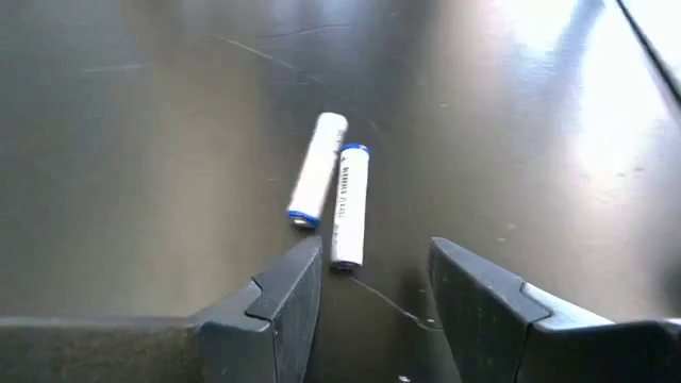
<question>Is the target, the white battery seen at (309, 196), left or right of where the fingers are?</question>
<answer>left</answer>
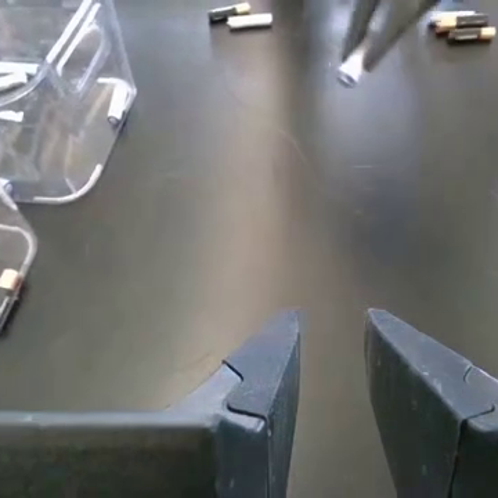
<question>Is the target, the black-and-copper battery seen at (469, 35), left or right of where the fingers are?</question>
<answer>right</answer>
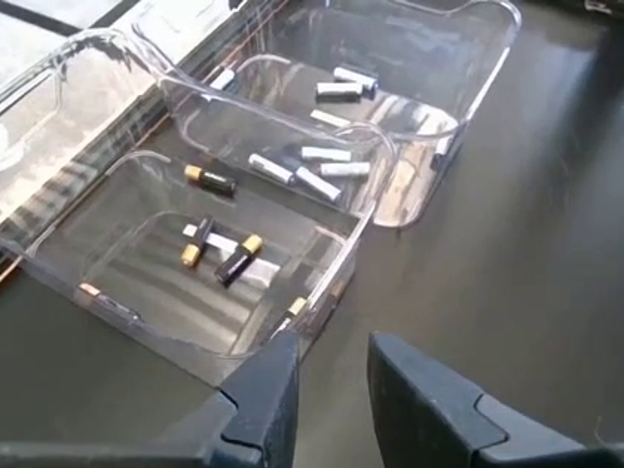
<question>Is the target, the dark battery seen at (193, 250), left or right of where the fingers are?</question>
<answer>left</answer>
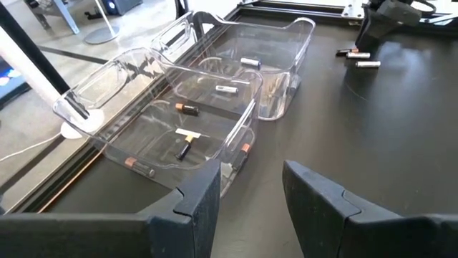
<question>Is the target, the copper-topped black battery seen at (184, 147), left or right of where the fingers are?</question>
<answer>left</answer>
